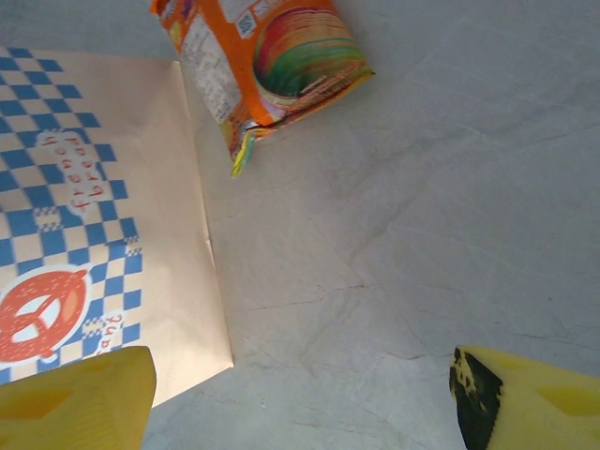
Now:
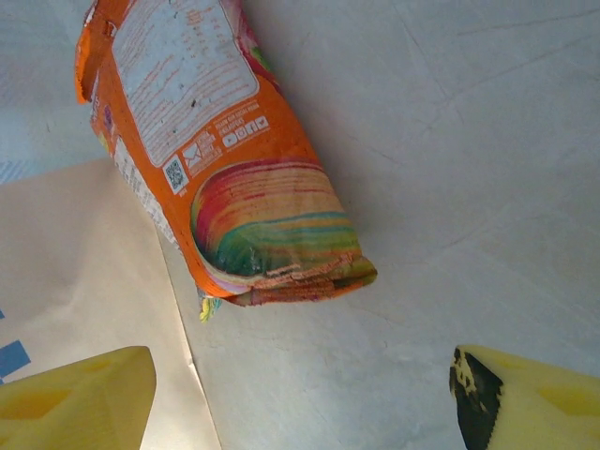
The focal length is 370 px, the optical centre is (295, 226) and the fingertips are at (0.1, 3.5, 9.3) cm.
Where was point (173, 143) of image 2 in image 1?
[247, 3]
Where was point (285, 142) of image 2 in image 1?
out of view
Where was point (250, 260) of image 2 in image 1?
[292, 80]
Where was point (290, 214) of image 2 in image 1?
[324, 37]
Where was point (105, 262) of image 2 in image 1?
[161, 125]
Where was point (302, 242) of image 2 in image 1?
[330, 56]
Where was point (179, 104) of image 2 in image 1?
out of view
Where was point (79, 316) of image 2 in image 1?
[145, 149]
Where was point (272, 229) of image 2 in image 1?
[312, 49]
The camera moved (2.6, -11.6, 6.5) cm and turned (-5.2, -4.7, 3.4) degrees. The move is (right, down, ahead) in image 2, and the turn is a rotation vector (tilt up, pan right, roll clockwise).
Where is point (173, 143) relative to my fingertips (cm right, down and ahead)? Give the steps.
Match in image 1: (247, 3)
Lens distortion: small
Without the rotation = (247, 3) rotated by (5.2, 4.7, -3.4) degrees = (261, -41)
Parallax in y = -41 − 143 = -184 px
Pixels from centre = -41 − 226 = -267 px
Depth = (focal length × move down − pixels from centre × move ahead) / parallax = (370 × (-11.6) − (-267) × 6.5) / (-184) = (-4292 − (-1735.5)) / (-184) = -2556.5 / (-184) = 13.9 cm
Right of the camera = (x − centre x) × depth / focal length = (173 − 295) × 13.9 / 370 = -4.6 cm
Down from the camera = (y − centre y) × depth / focal length = (143 − 226) × 13.9 / 370 = -3.1 cm
Offset = (right, down, depth) − fingertips = (-4.6, -3.1, 13.9) − (0.1, 3.5, 9.3) = (-4.7, -6.6, 4.6) cm
Between the fingers? no
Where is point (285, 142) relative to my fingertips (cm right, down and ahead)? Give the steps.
Match in image 1: out of view, so can't triangulate
Depth by eye ≈ 12.0 cm
Right of the camera = (x − centre x) × depth / focal length = (285 − 295) × 12.0 / 370 = -0.3 cm
Down from the camera = (y − centre y) × depth / focal length = (142 − 226) × 12.0 / 370 = -2.7 cm
Offset = (right, down, depth) − fingertips = (-0.3, -2.7, 12.0) − (0.1, 3.5, 9.3) = (-0.4, -6.2, 2.7) cm
Between the fingers? no
